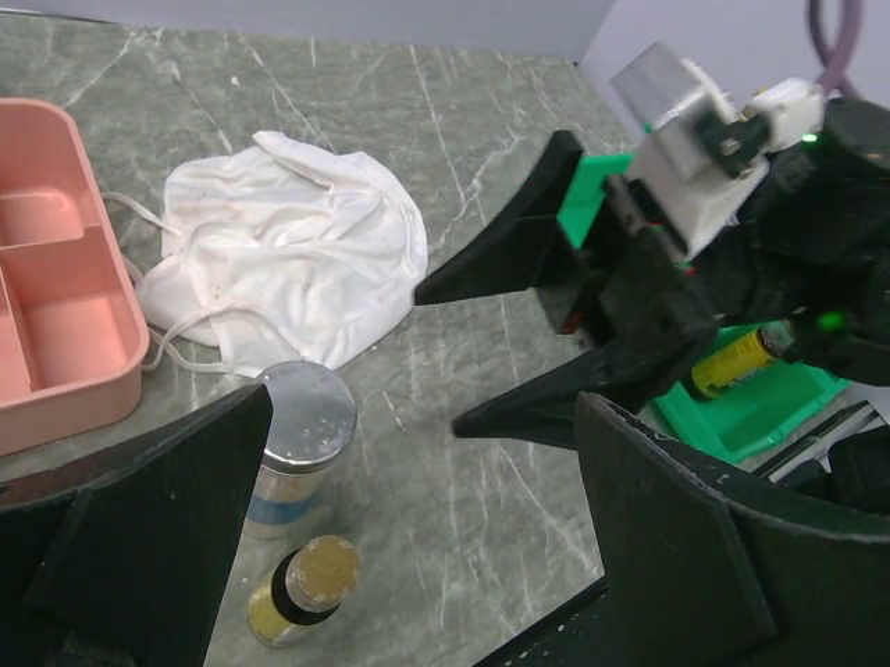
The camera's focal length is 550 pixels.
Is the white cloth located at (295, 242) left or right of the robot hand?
It's left for the white cloth located at (295, 242).
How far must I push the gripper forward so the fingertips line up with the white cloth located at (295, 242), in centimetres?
29.2 cm from the fingertips.
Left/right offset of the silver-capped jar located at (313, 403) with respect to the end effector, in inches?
About 2.3 in left, I think.
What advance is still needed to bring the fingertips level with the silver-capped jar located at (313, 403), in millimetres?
The silver-capped jar located at (313, 403): 65 mm.
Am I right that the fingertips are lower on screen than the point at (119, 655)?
No.
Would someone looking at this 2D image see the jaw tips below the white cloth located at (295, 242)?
Yes.
